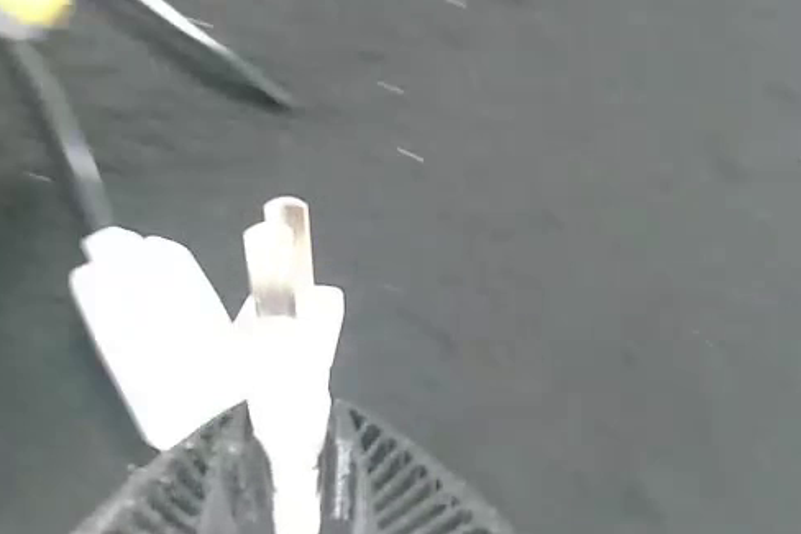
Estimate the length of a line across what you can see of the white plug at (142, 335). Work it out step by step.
True size ≈ 3.4 cm
Opposite edges: (101, 356), (218, 297)
Apparent size = √((218 - 101)² + (356 - 297)²) = 131 px
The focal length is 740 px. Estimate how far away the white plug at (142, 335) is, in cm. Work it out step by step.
Depth = focal length · true size / apparent size = 740 · 3.4 / 131 = 19.2 cm
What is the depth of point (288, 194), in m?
0.22
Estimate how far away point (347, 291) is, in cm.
22.5
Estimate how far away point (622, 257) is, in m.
0.26
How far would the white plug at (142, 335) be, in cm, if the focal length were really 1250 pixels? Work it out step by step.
Depth = focal length · true size / apparent size = 1250 · 3.4 / 131 = 32.4 cm
